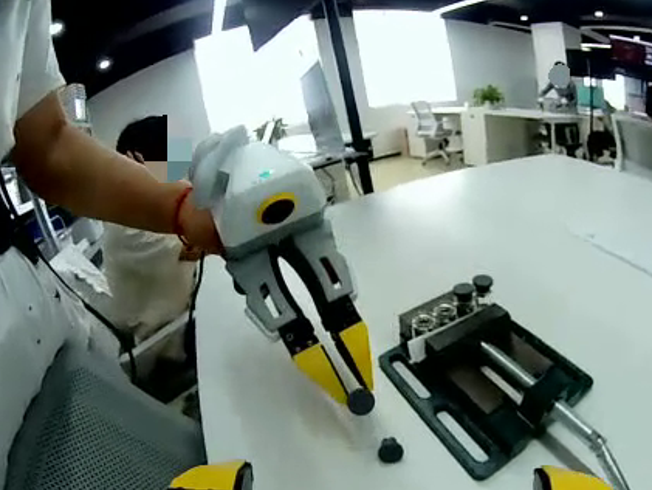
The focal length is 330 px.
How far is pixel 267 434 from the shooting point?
248 millimetres

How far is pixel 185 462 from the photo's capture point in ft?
0.76

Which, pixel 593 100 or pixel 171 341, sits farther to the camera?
pixel 593 100

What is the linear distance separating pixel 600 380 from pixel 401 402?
18.2cm

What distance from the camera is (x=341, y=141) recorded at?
796 millimetres

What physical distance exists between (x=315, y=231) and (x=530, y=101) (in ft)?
20.93

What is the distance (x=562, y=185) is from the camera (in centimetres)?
64.0

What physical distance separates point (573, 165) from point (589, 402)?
0.93m

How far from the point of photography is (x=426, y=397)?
235 mm

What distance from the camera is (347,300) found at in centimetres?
24.2

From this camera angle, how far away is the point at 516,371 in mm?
197

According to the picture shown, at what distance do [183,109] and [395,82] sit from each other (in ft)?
9.82

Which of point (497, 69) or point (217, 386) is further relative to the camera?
point (497, 69)

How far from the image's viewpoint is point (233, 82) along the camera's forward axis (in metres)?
4.00

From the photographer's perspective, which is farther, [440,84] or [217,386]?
[440,84]

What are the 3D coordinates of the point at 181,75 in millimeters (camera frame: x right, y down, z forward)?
(-2023, -2388, 3782)

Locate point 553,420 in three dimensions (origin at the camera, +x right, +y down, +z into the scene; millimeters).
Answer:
(172, 129, 179)
